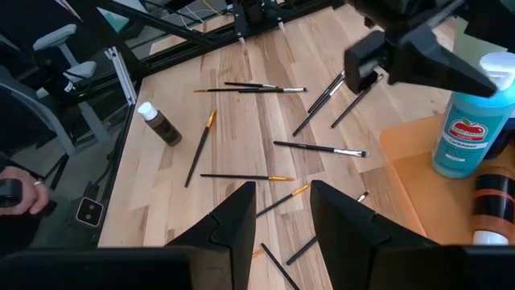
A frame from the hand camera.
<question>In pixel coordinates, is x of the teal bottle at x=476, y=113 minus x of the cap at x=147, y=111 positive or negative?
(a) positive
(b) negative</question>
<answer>(a)</answer>
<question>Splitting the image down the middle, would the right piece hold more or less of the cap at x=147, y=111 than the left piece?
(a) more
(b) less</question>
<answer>(b)</answer>
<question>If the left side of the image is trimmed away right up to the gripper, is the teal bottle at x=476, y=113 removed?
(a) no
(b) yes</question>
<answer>(a)</answer>
